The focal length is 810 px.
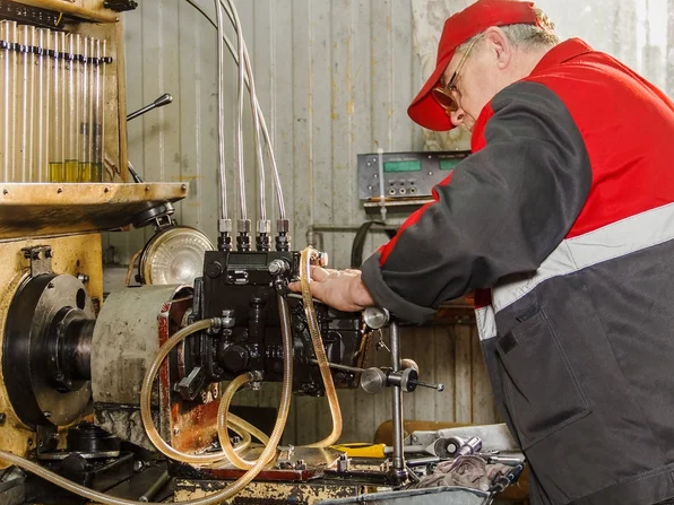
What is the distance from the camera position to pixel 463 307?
2998mm

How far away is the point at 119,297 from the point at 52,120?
0.61m

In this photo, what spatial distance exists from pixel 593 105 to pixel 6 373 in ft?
4.51

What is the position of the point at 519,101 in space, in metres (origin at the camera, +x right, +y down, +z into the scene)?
(0.31, -0.26, 1.38)

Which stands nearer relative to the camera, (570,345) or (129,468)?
(570,345)

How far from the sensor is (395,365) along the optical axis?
1.64 m

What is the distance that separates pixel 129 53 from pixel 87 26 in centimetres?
119

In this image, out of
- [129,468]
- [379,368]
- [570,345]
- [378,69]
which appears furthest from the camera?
[378,69]

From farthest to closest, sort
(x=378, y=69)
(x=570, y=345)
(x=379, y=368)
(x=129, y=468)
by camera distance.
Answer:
(x=378, y=69) → (x=129, y=468) → (x=379, y=368) → (x=570, y=345)

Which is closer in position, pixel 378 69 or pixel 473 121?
pixel 473 121

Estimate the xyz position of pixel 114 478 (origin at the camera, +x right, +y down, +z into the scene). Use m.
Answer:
(-0.52, 0.53, 1.88)

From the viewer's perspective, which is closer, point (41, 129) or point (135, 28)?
point (41, 129)

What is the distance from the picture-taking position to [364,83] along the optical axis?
10.6ft

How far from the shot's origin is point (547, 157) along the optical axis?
133 cm

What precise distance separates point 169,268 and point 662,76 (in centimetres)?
199

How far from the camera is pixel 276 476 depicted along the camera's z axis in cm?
165

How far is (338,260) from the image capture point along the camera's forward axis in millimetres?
3279

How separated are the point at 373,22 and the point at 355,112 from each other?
1.19ft

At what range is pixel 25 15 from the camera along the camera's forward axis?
2.09 meters

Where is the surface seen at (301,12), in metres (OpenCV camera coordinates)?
(-0.14, -0.97, 3.26)

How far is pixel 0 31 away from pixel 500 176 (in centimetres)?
135

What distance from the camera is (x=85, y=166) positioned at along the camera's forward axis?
2.22 meters

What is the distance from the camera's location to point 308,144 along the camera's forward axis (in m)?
3.30
